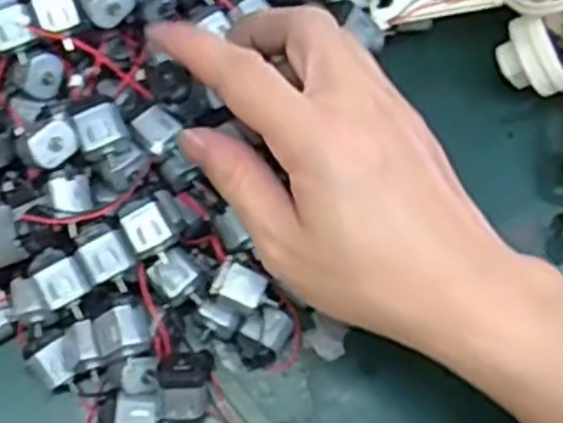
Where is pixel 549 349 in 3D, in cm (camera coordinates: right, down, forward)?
(8.9, 4.6, 29.6)

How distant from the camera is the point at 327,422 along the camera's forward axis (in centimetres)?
35.7

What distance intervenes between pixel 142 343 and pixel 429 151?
129 mm

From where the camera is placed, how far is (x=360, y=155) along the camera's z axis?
0.948 ft

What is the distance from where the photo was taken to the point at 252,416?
355 millimetres

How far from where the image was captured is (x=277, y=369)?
1.188 ft

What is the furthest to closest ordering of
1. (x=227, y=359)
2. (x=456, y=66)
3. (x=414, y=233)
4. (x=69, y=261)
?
(x=456, y=66)
(x=227, y=359)
(x=69, y=261)
(x=414, y=233)

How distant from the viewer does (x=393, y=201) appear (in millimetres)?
288

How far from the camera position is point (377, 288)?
0.295 metres

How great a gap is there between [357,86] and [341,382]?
12.8 cm

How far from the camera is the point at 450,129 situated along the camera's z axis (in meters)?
0.417

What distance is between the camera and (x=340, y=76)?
31.2cm

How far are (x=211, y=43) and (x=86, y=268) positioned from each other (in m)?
0.098

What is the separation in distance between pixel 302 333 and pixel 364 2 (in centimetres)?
15.2

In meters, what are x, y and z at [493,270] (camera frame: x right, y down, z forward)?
(0.074, 0.020, 0.306)

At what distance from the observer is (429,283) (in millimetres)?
290

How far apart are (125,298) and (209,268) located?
3.9cm

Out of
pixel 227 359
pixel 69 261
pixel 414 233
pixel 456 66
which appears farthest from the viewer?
pixel 456 66

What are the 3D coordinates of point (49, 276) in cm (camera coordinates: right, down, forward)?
(-8.9, 2.5, 32.0)

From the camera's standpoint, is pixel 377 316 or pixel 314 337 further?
pixel 314 337

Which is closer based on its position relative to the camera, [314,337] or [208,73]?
[208,73]

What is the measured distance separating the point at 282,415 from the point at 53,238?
120 millimetres

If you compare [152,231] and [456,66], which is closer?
[152,231]
